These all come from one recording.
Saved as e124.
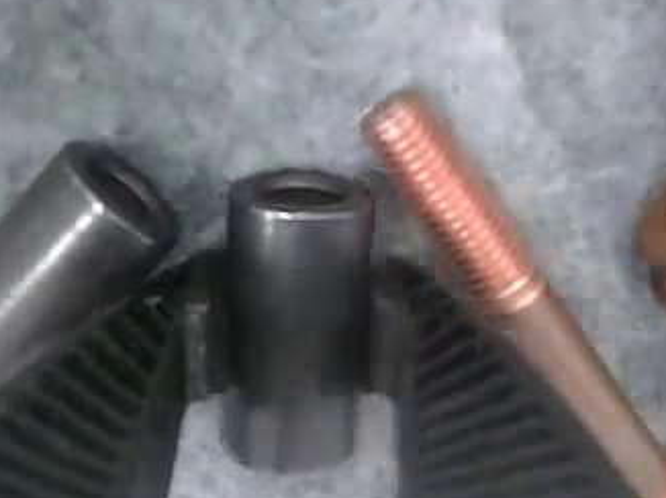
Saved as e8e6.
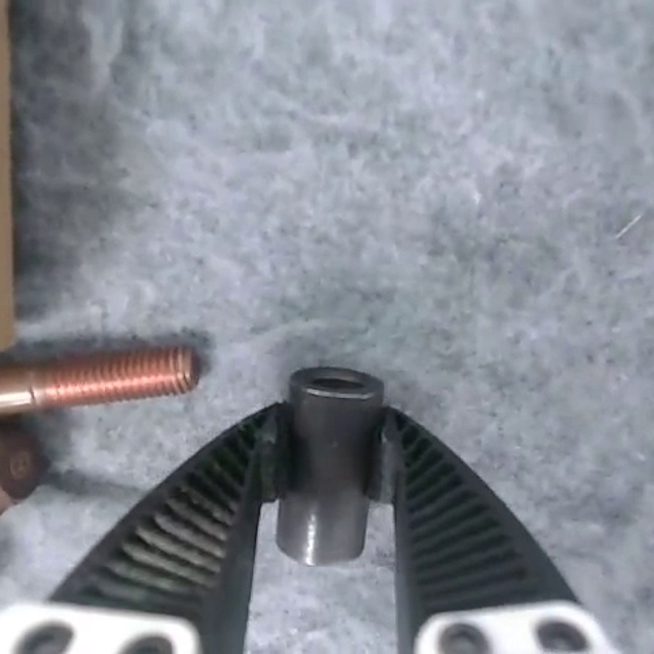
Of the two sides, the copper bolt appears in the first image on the right.
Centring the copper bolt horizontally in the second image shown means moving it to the right.
